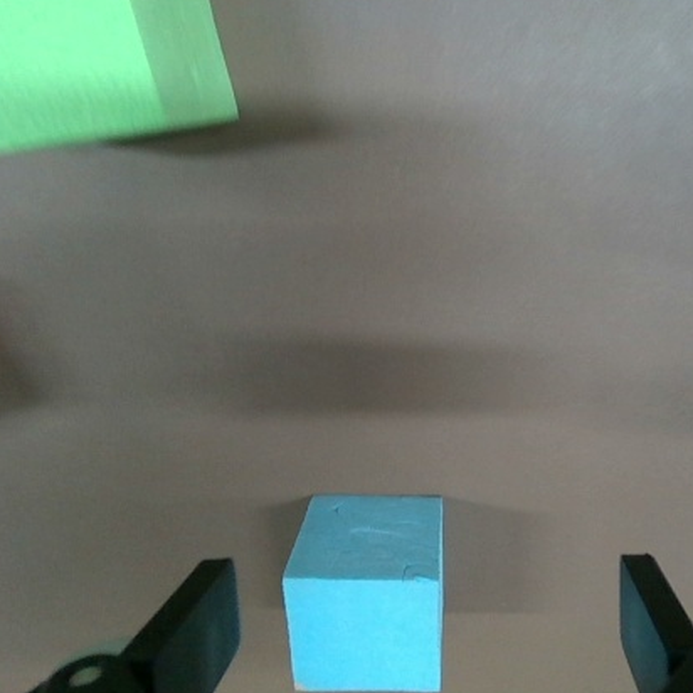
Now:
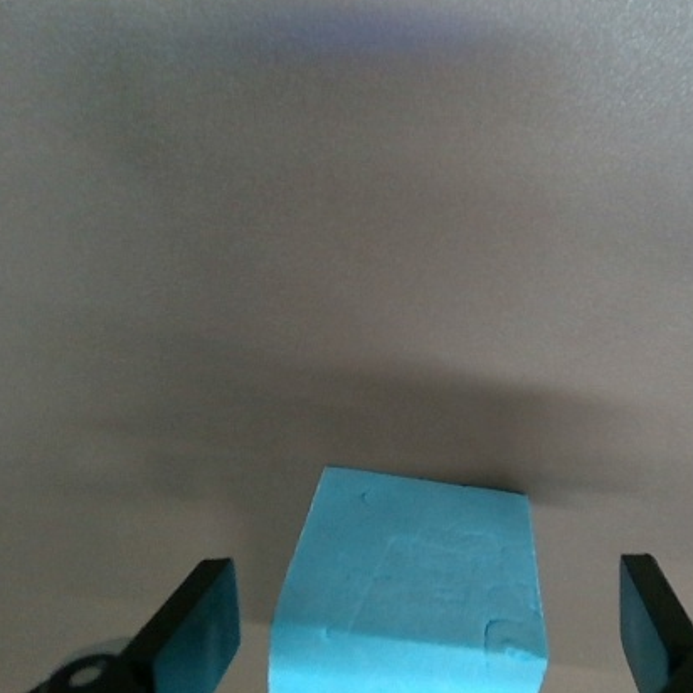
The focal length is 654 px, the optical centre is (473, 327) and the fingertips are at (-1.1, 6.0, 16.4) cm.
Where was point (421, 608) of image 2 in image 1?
[367, 564]
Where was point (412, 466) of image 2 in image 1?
[367, 491]
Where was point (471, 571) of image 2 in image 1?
[399, 542]
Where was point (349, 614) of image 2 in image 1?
[326, 571]
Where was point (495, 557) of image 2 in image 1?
[414, 533]
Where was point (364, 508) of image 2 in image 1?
[337, 515]
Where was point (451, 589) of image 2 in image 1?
[386, 552]
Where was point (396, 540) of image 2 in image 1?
[356, 530]
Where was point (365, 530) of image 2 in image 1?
[338, 527]
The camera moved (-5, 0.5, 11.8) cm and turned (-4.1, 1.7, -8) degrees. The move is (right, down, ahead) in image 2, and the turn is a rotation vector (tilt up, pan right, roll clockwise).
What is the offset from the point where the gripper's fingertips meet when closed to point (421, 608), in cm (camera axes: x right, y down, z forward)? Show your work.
Same point in image 1: (367, 564)
Lens distortion: small
Without the rotation = (367, 564) rotated by (4.1, -1.7, 8) degrees = (321, 496)
Disparity in y = 496 - 608 = -112 px
Pixels from centre = 496 - 327 = 169 px
Depth = (focal length × move down - pixels from centre × move ahead) / disparity = (654 × 0.5 - 169 × 11.8) / (-112) = (327 - 1994.2) / (-112) = -1667.2 / (-112) = 14.9 cm
Right of the camera = (x - centre x) × depth / focal length = (421 - 473) × 14.9 / 654 = -1.2 cm
Down from the camera = (y - centre y) × depth / focal length = (608 - 327) × 14.9 / 654 = 6.4 cm
From the fingertips = (right, down, depth) - fingertips = (-1.2, 6.4, 14.9) - (-1.1, 6.0, 16.4) = (-0.1, 0.4, -1.5) cm
Would closing now pinch that exact spot? yes
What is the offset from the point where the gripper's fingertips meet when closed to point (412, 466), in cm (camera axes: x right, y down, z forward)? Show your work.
Same point in image 1: (367, 491)
Lens distortion: small
Without the rotation = (367, 491) rotated by (4.1, -1.7, 8) degrees = (330, 426)
Disparity in x = 330 - 412 = -82 px
Pixels from centre = 330 - 473 = -143 px
Depth = (focal length × move right - pixels from centre × move ahead) / disparity = (654 × (-5) - (-143) × 11.8) / (-82) = (-3270 - (-1687.4)) / (-82) = -1582.6 / (-82) = 19.3 cm
Right of the camera = (x - centre x) × depth / focal length = (412 - 473) × 19.3 / 654 = -1.8 cm
Down from the camera = (y - centre y) × depth / focal length = (466 - 327) × 19.3 / 654 = 4.1 cm
From the fingertips = (right, down, depth) - fingertips = (-1.8, 4.1, 19.3) - (-1.1, 6.0, 16.4) = (-0.7, -1.9, 2.9) cm
Would closing now pinch that exact spot? no
